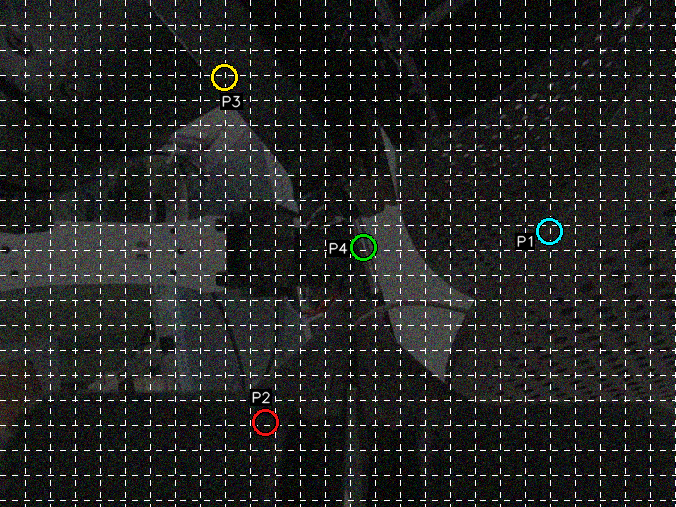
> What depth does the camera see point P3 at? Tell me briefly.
Its depth is about 6.7 cm.
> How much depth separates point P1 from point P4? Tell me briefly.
Estimated 42.9 cm.
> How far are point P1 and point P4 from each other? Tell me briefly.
Somewhere around 42.9 cm.
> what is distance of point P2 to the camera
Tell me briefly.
Close to 3.2 cm.
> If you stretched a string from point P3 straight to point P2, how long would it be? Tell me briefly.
Looks like 5.2 cm.
